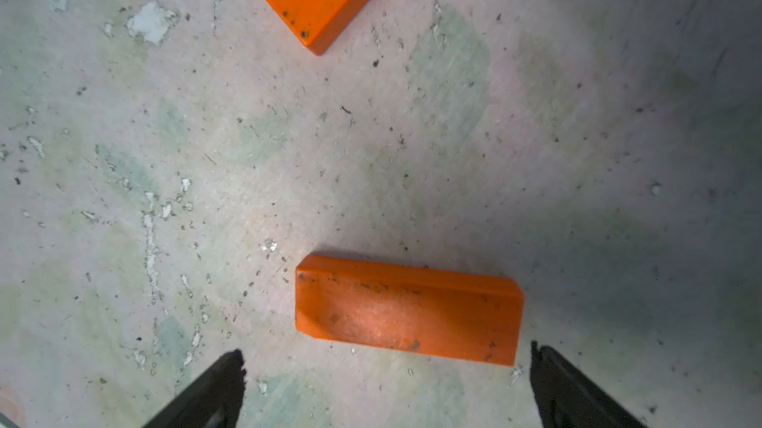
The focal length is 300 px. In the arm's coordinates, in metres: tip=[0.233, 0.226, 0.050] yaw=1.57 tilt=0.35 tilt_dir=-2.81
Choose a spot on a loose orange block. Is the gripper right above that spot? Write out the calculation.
Loose orange block: pixel (411, 312)
Spot straight below the gripper: (388, 322)
Error right in the picture: about 0.009 m
Error up in the picture: about 0.004 m
Picture right, in the arm's axes = (cos(yaw), sin(yaw)) = (cos(1.57), sin(1.57)) = (0.001, 1.000)
Picture up, in the arm's axes = (-sin(yaw), cos(yaw)) = (-1.000, 0.001)
Move = error right * picture right + error up * picture up = 0.009 * (0.001, 1.000) + 0.004 * (-1.000, 0.001) = (-0.004, 0.009) m
Goal = tip + move = (0.233, 0.226) + (-0.004, 0.009) = (0.229, 0.235) m
Length of the move = sqrt((-0.004)^2 + 0.009^2) = 0.010 m
Lined up (within 0.02 m)? 0.010 < 0.02, so yes
